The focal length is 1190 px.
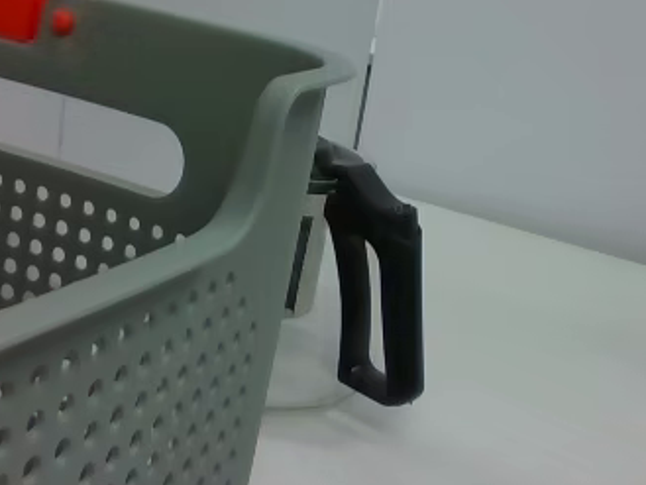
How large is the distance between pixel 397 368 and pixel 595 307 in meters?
0.283

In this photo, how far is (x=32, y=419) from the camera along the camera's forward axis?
247 millimetres

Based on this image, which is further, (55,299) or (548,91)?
(548,91)

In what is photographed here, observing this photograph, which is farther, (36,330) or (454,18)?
(454,18)

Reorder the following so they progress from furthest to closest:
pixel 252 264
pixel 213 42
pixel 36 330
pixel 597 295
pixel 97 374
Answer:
1. pixel 597 295
2. pixel 213 42
3. pixel 252 264
4. pixel 97 374
5. pixel 36 330

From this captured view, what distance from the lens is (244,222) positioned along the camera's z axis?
0.971 ft

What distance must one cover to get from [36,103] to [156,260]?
1.217 feet

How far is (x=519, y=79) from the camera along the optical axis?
0.911 metres

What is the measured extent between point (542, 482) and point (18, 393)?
35.4 cm

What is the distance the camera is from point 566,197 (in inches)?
36.23

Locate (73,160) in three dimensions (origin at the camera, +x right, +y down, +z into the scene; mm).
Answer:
(-135, -45, 649)

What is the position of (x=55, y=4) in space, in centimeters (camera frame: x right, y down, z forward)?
(-9.2, -8.2, 41.3)

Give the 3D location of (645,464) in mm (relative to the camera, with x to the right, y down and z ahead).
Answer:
(154, 106, 578)

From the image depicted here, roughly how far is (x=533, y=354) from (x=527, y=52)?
302 millimetres

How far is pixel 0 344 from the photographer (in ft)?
0.711

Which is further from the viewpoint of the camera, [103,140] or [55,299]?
[103,140]

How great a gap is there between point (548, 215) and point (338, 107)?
18.6 cm

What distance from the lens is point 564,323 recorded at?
0.747 meters

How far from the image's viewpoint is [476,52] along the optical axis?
91.8cm

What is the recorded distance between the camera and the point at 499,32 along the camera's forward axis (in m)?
0.907

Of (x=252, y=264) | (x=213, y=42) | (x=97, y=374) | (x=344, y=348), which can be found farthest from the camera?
(x=344, y=348)

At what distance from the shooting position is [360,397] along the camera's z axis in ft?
1.956

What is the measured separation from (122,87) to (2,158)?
0.191 feet
